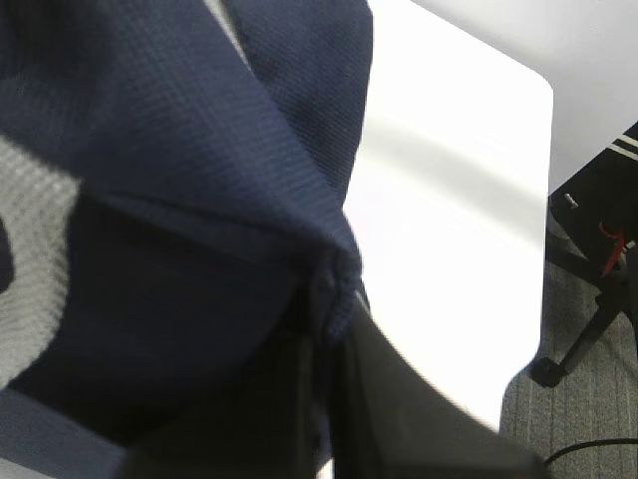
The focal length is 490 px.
**Question:** Camera-to-point at [413, 306] range (m)?
**Answer:** 0.335 metres

**Question:** What distance separates the point at [478, 44] from the camera (m)?
**Answer:** 0.616 metres

**Question:** What's the as-the-crow-flies distance from the point at [441, 78] to the point at [342, 414] (m)?
**Answer:** 0.515 metres

